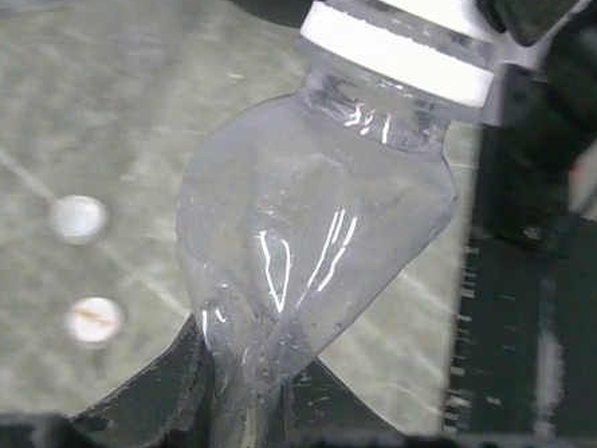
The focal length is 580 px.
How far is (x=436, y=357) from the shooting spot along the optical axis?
1.291 ft

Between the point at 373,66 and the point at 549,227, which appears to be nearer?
the point at 373,66

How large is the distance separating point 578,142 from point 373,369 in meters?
0.24

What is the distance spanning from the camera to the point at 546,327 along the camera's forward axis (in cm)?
42.1

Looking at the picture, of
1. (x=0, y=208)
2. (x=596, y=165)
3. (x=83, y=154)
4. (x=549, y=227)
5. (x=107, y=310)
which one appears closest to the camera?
(x=107, y=310)

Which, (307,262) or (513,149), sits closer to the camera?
(307,262)

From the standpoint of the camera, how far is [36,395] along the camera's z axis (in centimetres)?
32.2

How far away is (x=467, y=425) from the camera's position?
1.221 feet

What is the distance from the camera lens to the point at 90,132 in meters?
0.42

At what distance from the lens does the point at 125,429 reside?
71 millimetres

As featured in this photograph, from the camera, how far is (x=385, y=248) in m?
0.09

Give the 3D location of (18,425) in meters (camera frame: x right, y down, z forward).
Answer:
(-0.017, 0.012, 0.034)

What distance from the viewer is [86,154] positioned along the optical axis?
1.354 feet

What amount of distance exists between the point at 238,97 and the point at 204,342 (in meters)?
0.38

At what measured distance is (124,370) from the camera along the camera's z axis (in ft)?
1.12

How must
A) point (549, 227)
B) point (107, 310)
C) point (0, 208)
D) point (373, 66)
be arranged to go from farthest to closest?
point (549, 227), point (0, 208), point (107, 310), point (373, 66)

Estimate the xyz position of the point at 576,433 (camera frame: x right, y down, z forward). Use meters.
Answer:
(0.184, 0.140, 0.383)

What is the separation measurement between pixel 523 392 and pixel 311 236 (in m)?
0.36

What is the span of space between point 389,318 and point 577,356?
0.14m

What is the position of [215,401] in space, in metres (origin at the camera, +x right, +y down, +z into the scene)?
(-0.014, 0.030, 0.095)

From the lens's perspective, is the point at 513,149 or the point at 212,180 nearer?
the point at 212,180

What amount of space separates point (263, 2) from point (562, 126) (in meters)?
0.28
